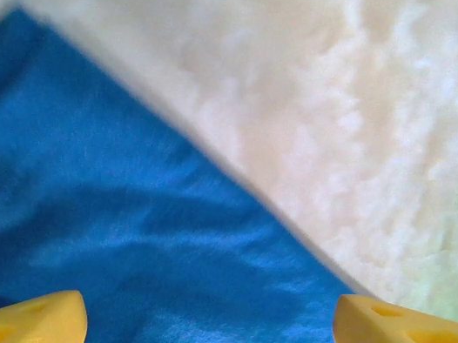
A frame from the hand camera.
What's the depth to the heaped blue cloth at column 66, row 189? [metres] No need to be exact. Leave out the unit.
0.11
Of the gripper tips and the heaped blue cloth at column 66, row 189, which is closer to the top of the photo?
the heaped blue cloth at column 66, row 189
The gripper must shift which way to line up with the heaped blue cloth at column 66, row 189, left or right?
left
